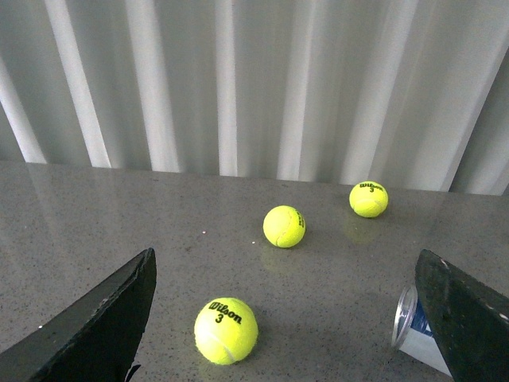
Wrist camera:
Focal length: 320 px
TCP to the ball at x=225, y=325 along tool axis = 13.6 centimeters
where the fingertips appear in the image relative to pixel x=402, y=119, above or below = below
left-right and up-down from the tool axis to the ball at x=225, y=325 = 3.8 centimeters to the left / 20.8 centimeters down
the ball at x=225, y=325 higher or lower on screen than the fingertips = lower
